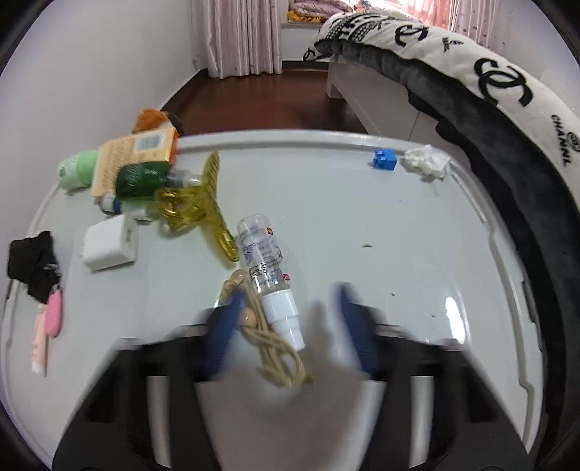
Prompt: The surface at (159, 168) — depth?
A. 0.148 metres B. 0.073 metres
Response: A.

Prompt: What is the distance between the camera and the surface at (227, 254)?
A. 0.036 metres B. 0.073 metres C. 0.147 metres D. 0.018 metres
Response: C.

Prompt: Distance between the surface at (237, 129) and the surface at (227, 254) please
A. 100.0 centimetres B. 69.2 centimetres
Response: A.

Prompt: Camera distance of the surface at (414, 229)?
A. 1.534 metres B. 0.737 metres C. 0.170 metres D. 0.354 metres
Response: C.

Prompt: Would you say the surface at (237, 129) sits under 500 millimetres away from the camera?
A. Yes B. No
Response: B.

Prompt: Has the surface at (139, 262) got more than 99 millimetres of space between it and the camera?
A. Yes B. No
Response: A.

